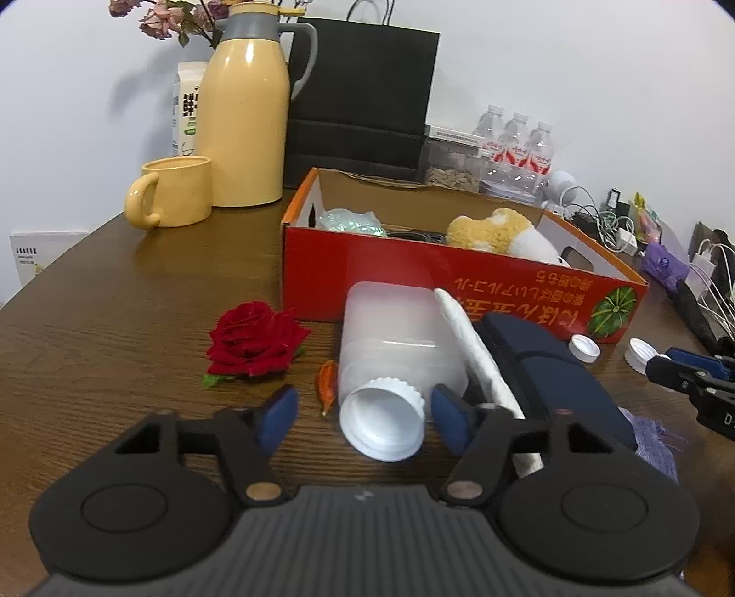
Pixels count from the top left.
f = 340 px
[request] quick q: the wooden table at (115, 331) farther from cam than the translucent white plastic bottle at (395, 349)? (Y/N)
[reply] Y.
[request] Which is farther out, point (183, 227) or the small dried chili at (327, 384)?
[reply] Point (183, 227).
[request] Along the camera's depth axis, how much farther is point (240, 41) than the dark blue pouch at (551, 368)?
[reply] 6.7 in.
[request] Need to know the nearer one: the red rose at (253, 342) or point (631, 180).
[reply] The red rose at (253, 342).
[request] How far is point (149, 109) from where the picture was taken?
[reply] 21.9 in.
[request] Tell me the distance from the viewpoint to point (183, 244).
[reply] 13.2 in.
